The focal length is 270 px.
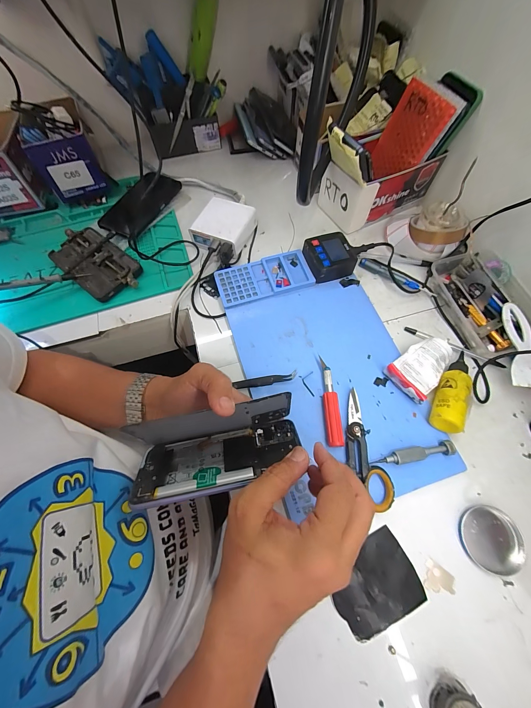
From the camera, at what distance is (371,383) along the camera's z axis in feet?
1.239

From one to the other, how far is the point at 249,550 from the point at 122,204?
648 millimetres

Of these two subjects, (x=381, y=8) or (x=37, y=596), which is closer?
(x=37, y=596)

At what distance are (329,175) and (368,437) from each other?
42.5 centimetres

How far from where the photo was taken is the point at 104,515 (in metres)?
0.261

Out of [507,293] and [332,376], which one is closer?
[332,376]

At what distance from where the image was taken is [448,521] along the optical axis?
1.041 ft

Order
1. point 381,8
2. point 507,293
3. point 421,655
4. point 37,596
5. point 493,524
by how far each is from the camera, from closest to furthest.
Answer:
1. point 37,596
2. point 421,655
3. point 493,524
4. point 507,293
5. point 381,8

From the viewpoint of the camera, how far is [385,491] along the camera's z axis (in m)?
0.317

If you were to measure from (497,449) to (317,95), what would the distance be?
0.464 metres

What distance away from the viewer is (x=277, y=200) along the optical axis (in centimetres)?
55.9

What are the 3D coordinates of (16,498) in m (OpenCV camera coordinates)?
(-0.167, 0.097, 0.184)

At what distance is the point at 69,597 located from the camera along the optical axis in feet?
0.631

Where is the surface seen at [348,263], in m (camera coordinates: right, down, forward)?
(0.131, -0.142, 0.432)

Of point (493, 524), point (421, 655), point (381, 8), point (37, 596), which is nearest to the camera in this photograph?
point (37, 596)

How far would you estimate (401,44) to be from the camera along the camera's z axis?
477 mm

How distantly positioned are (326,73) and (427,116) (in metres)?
0.232

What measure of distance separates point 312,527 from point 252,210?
0.464m

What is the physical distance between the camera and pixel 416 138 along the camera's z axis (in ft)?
1.384

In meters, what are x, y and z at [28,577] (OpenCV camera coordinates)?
(-0.155, 0.146, 0.179)

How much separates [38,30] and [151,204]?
29.0 centimetres

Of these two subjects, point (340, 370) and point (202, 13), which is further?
point (202, 13)

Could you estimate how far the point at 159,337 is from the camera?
484mm
